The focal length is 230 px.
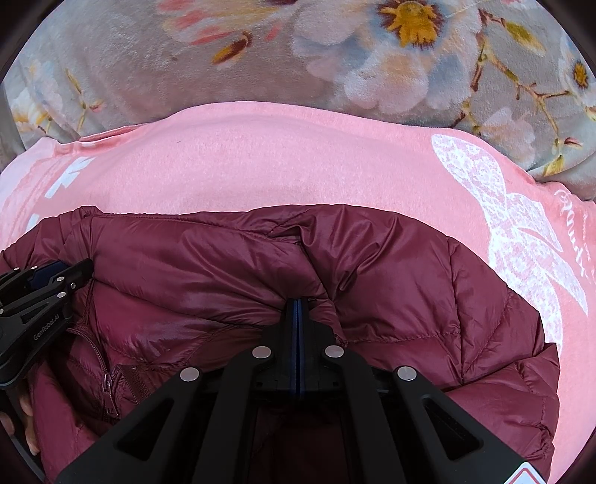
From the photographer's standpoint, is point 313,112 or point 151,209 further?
point 313,112

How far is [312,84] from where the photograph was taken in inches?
8.61

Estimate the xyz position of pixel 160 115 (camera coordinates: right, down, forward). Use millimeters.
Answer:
(-198, -193, 245)

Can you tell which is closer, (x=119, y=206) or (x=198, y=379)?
(x=198, y=379)

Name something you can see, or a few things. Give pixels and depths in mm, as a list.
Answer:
- grey floral plush cover (186,67): 182 mm
- pink blanket (298,160): 173 mm

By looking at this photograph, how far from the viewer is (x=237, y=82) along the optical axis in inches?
8.46

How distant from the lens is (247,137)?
0.19m

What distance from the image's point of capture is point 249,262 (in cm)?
10.7

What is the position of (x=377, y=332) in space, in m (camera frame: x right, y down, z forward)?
(0.035, 0.037, 0.096)

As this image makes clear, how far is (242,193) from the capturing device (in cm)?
15.4

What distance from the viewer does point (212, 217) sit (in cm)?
11.9

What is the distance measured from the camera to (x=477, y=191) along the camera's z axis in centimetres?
18.0

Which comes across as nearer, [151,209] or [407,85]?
[151,209]

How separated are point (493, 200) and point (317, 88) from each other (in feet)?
0.76

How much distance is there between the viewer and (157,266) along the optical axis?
0.11m

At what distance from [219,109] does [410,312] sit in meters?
0.28

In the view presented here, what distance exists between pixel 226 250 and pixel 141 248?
56 mm

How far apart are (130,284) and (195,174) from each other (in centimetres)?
10.1
